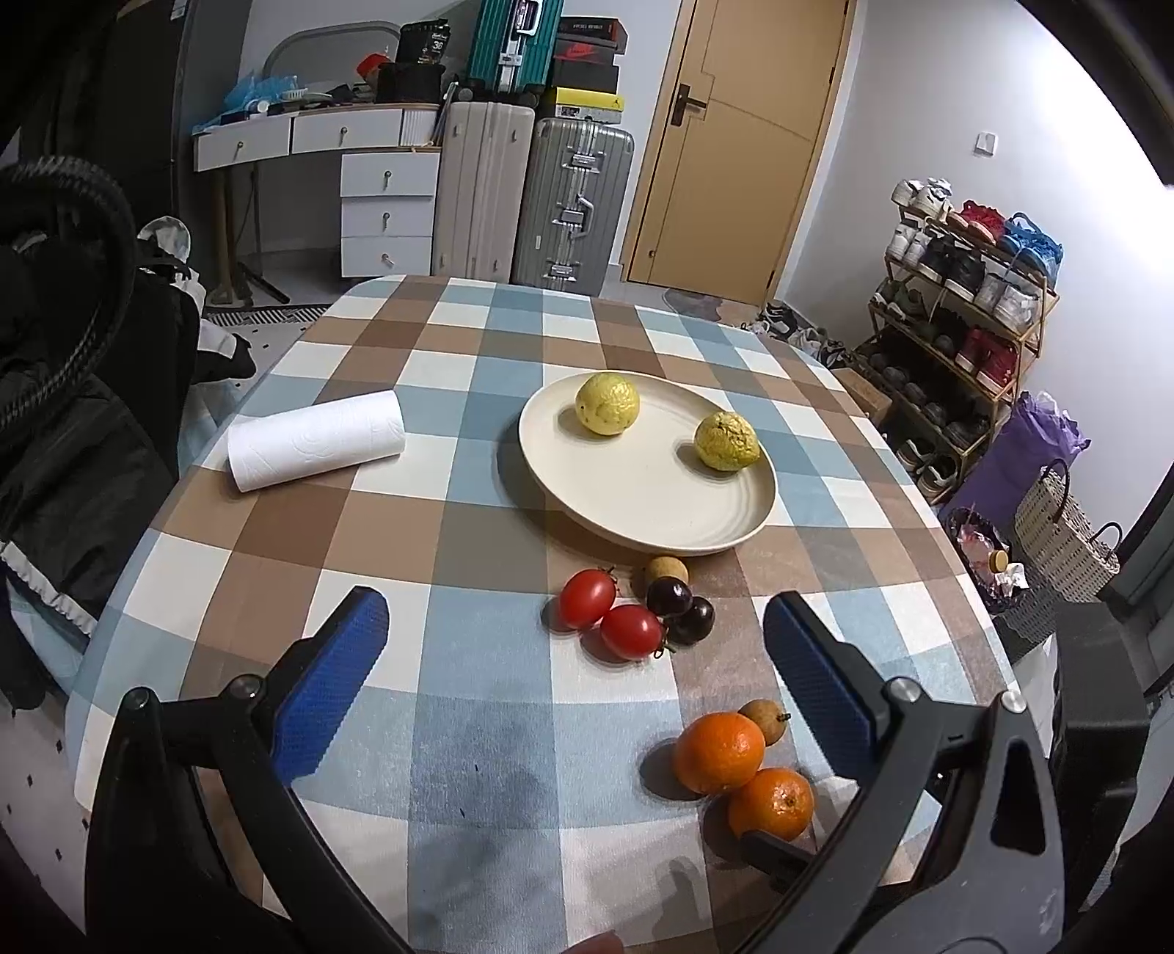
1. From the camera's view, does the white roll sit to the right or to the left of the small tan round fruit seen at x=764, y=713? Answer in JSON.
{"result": "left"}
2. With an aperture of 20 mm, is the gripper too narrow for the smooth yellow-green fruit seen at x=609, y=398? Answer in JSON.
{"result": true}
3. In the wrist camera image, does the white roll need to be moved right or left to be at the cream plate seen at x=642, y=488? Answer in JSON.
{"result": "right"}
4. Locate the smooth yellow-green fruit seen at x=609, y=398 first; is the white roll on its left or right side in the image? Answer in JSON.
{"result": "left"}
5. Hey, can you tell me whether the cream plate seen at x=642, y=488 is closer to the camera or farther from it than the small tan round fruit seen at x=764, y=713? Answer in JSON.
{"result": "farther"}
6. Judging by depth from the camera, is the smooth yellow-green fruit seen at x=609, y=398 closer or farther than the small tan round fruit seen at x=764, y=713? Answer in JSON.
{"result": "farther"}
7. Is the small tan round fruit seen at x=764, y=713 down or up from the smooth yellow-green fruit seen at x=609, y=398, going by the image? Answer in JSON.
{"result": "down"}
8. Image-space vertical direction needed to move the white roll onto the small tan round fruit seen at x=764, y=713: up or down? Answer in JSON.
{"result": "down"}
